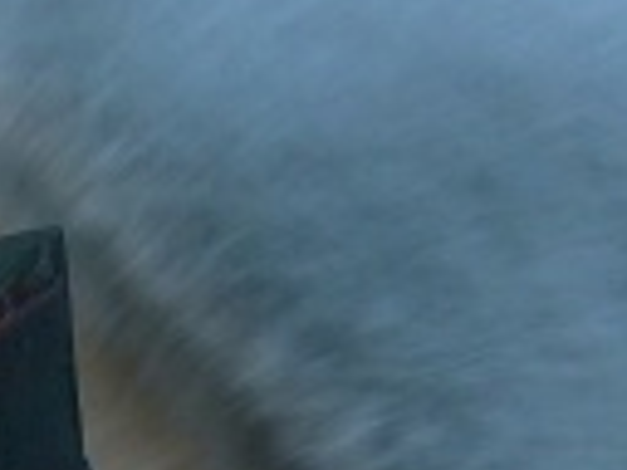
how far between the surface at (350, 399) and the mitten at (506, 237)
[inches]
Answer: 0.7 in
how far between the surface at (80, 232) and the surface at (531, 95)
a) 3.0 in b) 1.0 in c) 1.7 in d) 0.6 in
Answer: c
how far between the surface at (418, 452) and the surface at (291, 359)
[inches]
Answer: 0.5 in
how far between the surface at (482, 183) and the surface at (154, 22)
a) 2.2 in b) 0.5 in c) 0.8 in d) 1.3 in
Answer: d
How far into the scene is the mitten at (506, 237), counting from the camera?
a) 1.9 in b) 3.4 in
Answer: b
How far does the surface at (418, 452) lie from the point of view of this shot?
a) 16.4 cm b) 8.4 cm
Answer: b
